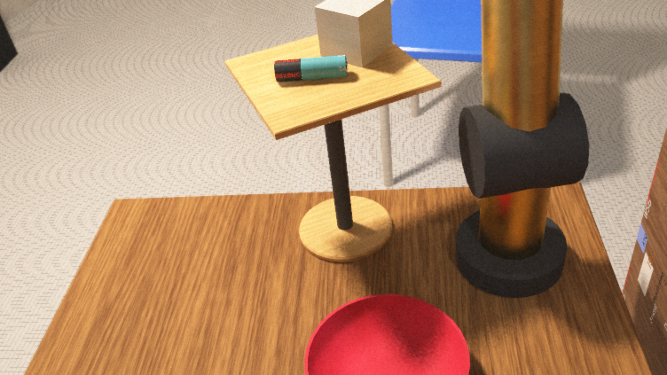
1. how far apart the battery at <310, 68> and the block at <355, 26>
approximately 6 cm
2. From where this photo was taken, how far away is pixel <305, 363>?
approximately 60 cm
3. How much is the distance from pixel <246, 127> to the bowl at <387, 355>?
approximately 168 cm
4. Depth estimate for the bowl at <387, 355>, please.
approximately 63 cm
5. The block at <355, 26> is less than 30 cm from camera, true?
nope
